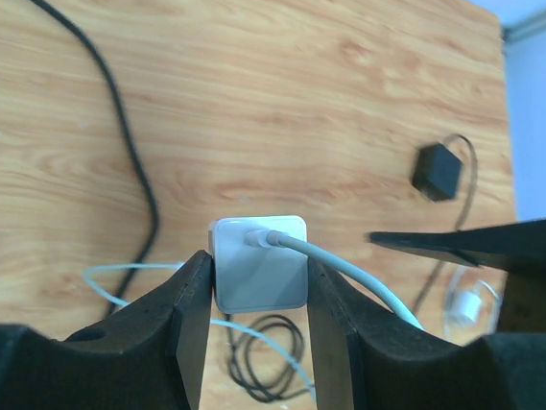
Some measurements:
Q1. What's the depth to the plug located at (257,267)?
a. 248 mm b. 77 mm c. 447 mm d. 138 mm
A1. d.

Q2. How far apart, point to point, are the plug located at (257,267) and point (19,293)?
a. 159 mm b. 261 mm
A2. b.

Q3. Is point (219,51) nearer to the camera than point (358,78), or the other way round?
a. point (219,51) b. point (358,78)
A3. a.

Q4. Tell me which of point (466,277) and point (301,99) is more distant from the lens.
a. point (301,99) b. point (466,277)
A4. b.

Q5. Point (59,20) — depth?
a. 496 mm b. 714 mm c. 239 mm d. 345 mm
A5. d.

